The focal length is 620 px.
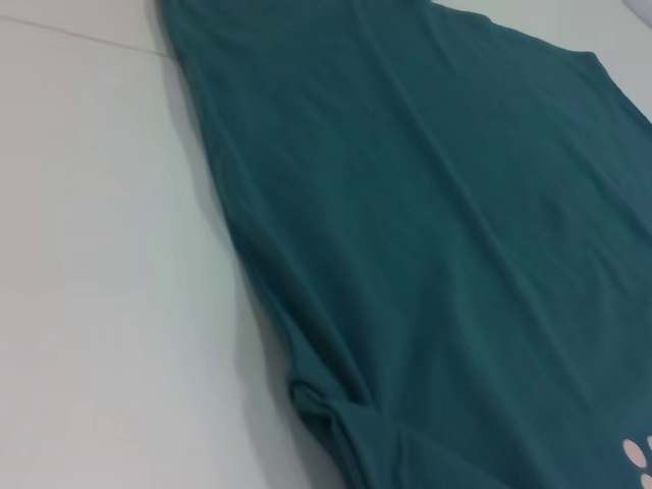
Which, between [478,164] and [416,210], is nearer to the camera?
[416,210]

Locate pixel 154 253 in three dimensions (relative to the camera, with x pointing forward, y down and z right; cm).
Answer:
(25.0, 0.2, -6.6)

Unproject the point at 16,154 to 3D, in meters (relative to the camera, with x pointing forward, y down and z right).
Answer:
(0.256, -0.039, -0.124)

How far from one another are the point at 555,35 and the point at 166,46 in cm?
54.9

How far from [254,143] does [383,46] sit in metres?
0.21

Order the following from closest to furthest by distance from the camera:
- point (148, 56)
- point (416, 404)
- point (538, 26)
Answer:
point (416, 404) → point (148, 56) → point (538, 26)

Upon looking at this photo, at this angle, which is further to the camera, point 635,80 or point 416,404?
point 635,80

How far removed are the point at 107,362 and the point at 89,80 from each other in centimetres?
16.4

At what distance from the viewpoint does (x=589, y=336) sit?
33.6cm

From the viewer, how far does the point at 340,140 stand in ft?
1.21

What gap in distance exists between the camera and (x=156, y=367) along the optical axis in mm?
215

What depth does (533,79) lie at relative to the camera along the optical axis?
1.923 ft

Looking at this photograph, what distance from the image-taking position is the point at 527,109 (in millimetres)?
528

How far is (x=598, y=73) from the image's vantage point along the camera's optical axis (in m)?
0.68

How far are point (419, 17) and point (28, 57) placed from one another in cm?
36.6

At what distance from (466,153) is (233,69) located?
165 millimetres

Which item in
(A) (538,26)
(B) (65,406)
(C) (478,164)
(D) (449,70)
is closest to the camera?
(B) (65,406)

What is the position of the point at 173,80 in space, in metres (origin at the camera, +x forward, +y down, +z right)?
(0.342, -0.092, -0.080)

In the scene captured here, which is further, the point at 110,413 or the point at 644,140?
the point at 644,140

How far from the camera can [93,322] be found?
0.712ft

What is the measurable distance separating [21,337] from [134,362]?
1.42 inches

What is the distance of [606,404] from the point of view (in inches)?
11.89

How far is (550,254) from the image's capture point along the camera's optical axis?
1.245ft
